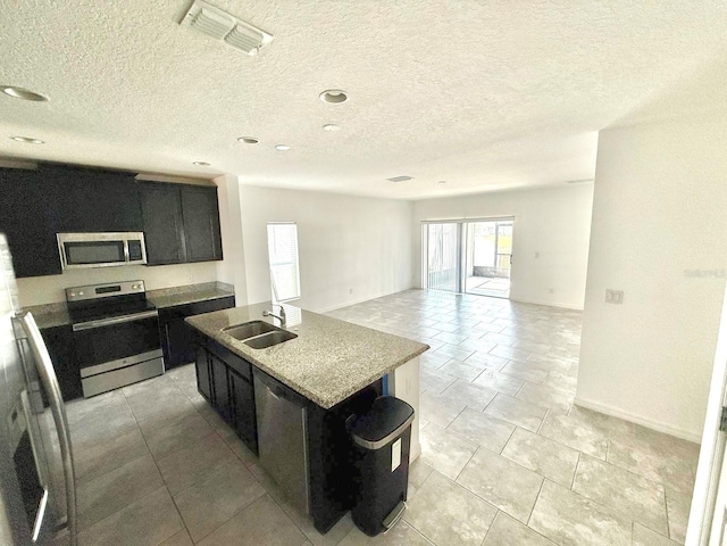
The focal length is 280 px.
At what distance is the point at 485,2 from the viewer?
1.00 m

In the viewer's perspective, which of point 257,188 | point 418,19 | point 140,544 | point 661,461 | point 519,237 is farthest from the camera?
point 519,237

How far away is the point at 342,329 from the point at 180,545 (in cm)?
154

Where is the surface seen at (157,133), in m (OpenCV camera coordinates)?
(-1.57, -1.06, 2.16)

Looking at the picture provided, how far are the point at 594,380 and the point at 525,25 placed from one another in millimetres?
2870

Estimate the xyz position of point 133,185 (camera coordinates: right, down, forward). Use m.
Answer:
(-2.68, -1.01, 3.29)

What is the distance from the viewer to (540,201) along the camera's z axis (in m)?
6.00

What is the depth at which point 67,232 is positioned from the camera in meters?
2.91

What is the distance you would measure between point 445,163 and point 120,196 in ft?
12.4

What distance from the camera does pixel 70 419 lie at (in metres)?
2.65

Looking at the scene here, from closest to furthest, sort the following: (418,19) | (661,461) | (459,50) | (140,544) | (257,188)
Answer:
(418,19)
(459,50)
(140,544)
(661,461)
(257,188)

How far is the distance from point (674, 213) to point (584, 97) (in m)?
1.23

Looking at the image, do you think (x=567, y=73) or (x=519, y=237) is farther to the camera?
(x=519, y=237)

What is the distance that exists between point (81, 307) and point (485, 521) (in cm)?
434

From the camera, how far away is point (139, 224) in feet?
11.0

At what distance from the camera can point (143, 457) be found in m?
2.18

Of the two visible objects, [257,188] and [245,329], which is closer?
[245,329]

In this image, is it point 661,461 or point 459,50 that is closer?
point 459,50

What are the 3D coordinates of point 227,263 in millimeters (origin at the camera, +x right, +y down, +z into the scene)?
(-1957, -139, 4074)

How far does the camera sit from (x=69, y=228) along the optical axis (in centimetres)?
293

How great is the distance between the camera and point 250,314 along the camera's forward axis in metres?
2.76

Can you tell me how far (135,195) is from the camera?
3314mm

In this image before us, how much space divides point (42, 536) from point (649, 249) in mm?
3808
